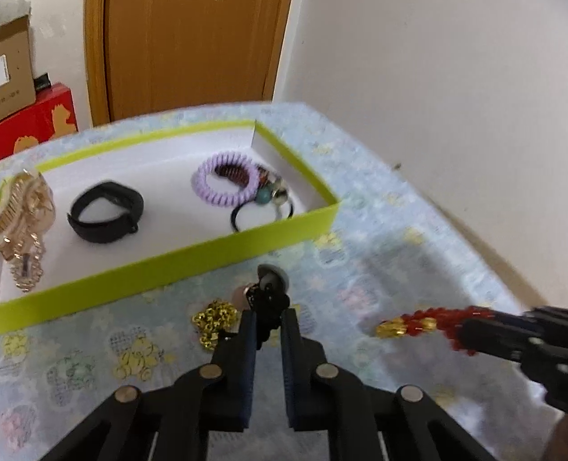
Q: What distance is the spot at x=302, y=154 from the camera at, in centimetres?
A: 31.5
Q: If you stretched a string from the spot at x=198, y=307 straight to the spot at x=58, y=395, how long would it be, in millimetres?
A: 108
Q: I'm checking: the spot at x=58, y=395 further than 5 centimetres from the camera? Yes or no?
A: yes
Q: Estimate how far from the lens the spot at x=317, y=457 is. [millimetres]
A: 108
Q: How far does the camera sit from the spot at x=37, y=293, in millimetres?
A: 104
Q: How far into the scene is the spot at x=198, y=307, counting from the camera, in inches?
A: 6.3
